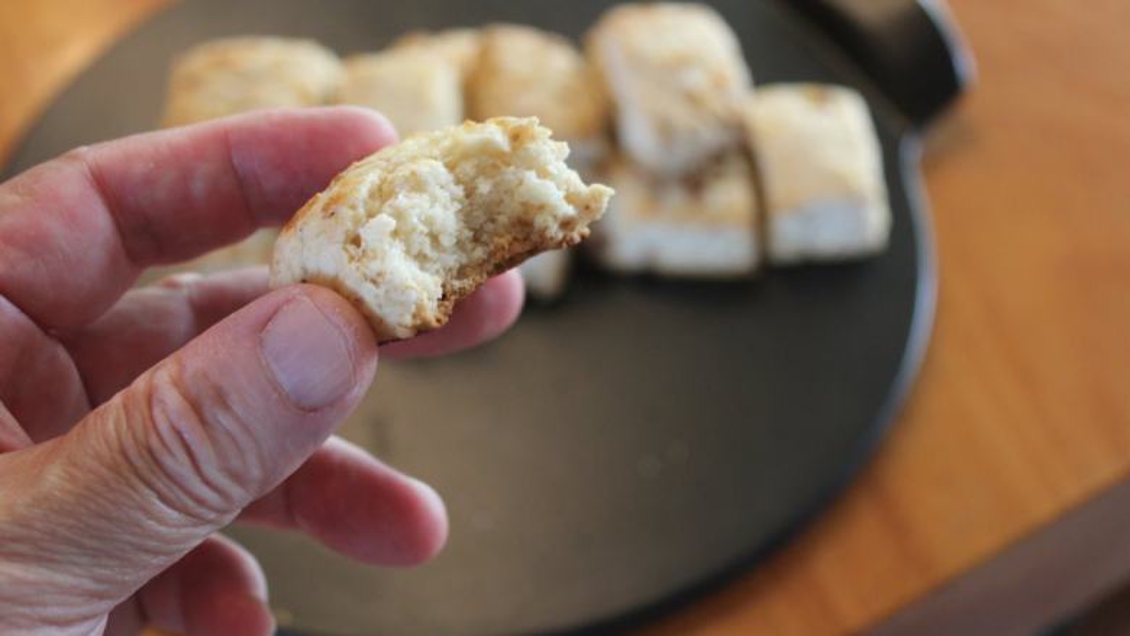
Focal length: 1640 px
deeper object, the square biscuit at [249, 77] vs the baked scone at [436, 222] ... the square biscuit
